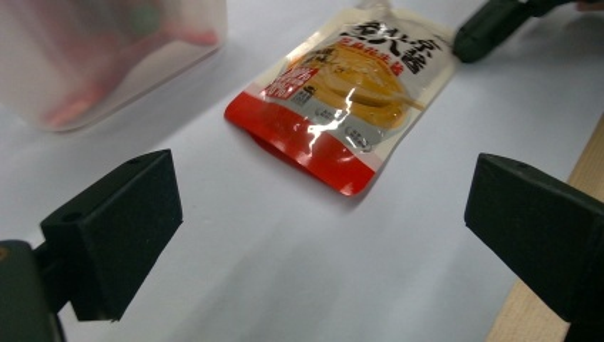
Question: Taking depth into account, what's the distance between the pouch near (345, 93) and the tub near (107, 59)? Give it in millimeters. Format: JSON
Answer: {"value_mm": 125}

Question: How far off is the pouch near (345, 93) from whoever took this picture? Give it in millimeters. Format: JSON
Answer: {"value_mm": 171}

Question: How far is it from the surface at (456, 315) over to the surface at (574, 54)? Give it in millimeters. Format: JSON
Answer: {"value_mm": 219}

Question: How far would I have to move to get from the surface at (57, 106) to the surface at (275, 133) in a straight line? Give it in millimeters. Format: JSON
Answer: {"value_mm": 113}

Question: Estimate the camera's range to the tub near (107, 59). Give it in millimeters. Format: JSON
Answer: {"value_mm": 157}

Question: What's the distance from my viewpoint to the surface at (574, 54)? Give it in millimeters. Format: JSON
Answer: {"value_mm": 224}

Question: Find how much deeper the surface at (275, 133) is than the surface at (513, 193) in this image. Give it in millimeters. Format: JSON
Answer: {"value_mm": 83}

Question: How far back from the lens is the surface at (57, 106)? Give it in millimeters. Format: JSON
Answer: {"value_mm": 158}

